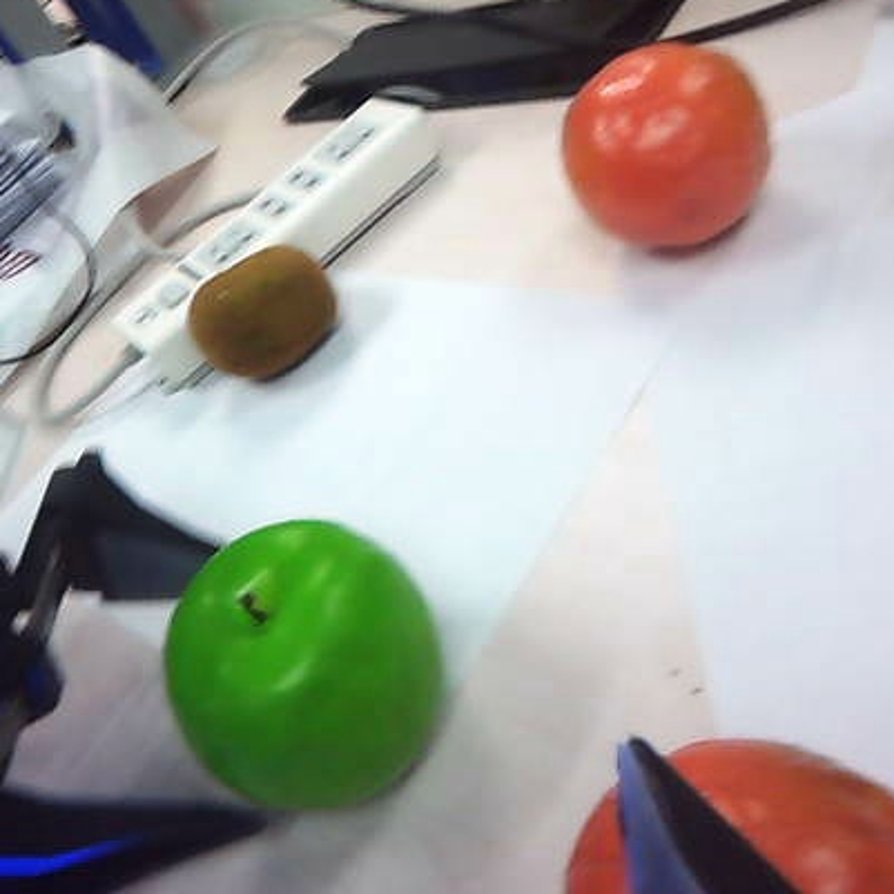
The forward distance from the fingertips along the tool axis to the white power strip at 279,224 is 17 in.
The forward distance from the fingertips along the tool axis to the kiwi at 261,308 is 14 in.
